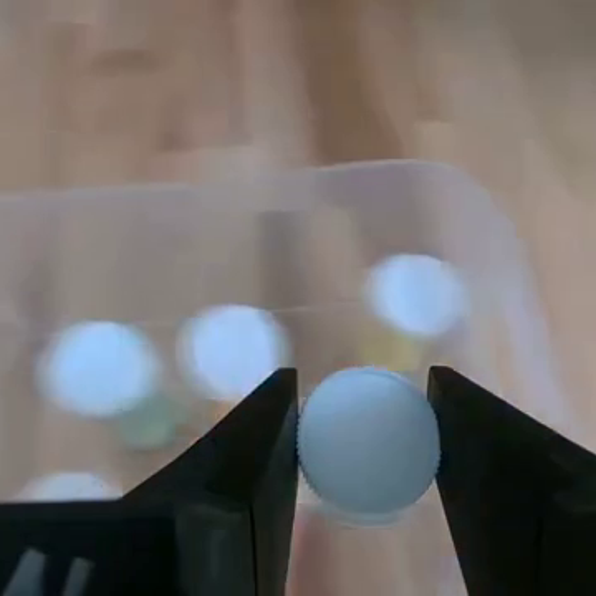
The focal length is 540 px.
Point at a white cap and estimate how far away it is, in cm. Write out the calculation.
Position in the image: (416, 292)
Opposite edges: (370, 279), (464, 310)
Size in the image = √((464 - 370)² + (310 - 279)²) = 99 px
True size ≈ 3.0 cm
Depth = focal length · true size / size in the image = 540 · 3.0 / 99 = 16.4 cm
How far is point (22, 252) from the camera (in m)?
0.23
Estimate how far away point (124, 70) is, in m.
0.28
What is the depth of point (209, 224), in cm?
24.2
